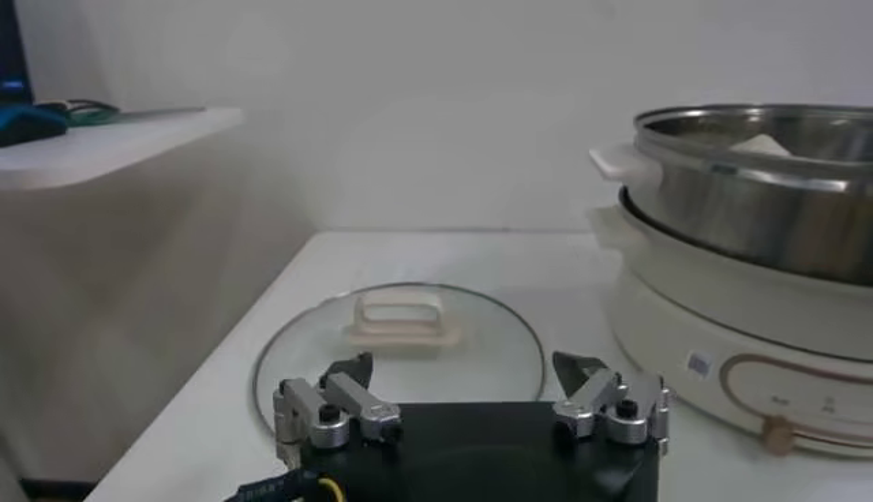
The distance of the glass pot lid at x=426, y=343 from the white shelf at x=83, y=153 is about 33 centimetres.
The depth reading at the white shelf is 36 centimetres.
